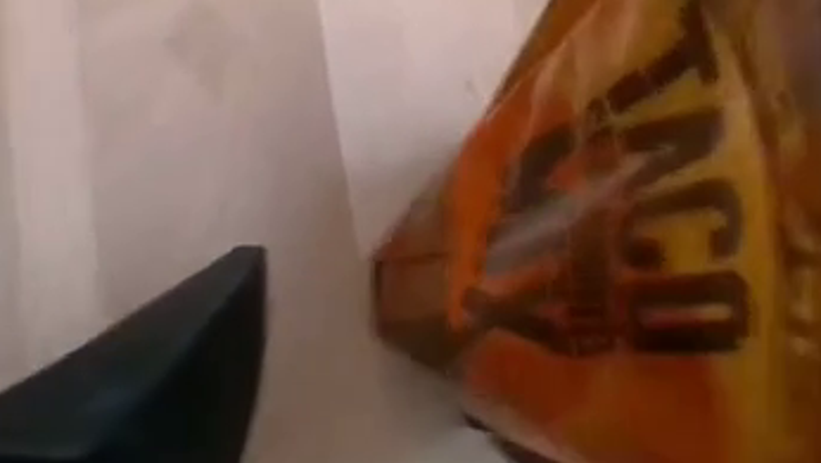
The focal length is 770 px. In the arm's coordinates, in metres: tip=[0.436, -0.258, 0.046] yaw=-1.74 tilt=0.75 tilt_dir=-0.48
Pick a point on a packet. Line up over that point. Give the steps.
Packet: at (634, 252)
Spot straight below the gripper: (442, 285)
Error right in the image ~ 0.006 m
Error up in the image ~ -0.003 m
Image right, in the arm's axes = (cos(yaw), sin(yaw)) = (cos(-1.74), sin(-1.74)) = (-0.168, -0.986)
Image up, in the arm's axes = (-sin(yaw), cos(yaw)) = (0.986, -0.168)
Move = error right * image right + error up * image up = 0.006 * (-0.168, -0.986) + (-0.003) * (0.986, -0.168) = (-0.004, -0.005) m
Target = tip + move = (0.436, -0.258) + (-0.004, -0.005) = (0.432, -0.263) m
Distance to move = sqrt((-0.004)**2 + (-0.005)**2) = 0.006 m
Lined up to begin with (within 0.02 m)? 0.006 < 0.02, so yes
